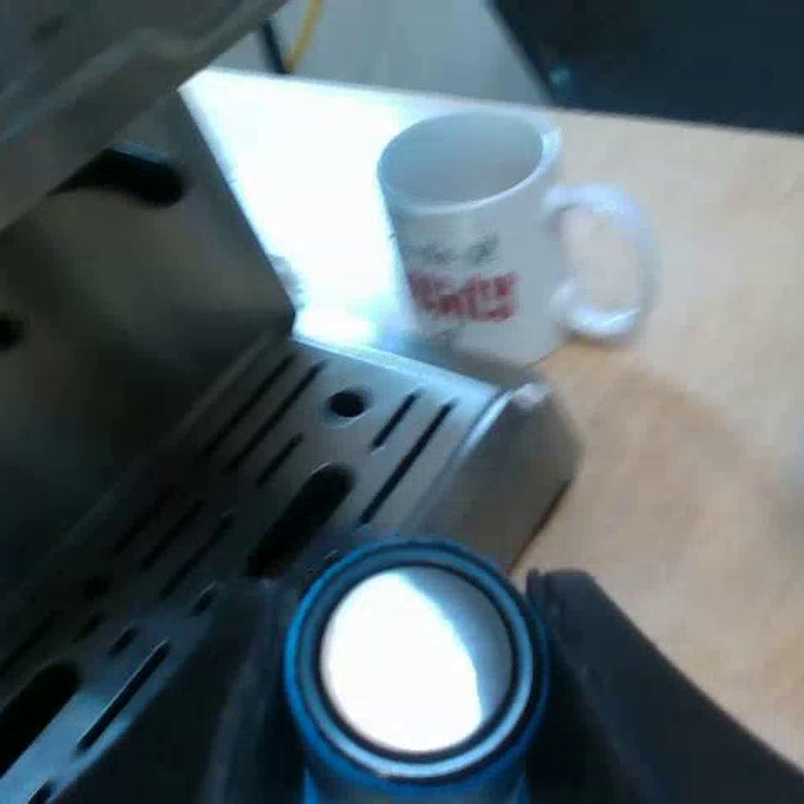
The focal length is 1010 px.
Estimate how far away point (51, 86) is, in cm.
19.8
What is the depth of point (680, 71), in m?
0.97
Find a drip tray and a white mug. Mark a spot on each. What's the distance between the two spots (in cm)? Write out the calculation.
Drip tray: at (329, 448), depth ≈ 38.1 cm
White mug: at (444, 210), depth ≈ 41.1 cm
Difference in the image plane ≈ 10.6 cm
Depth difference = 41.1 - 38.1 = 3.0 cm
Total distance = √(difference in the image plane² + depth difference²) = √(10.6² + 3.0²) = 11.0 cm
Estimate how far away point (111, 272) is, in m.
0.36
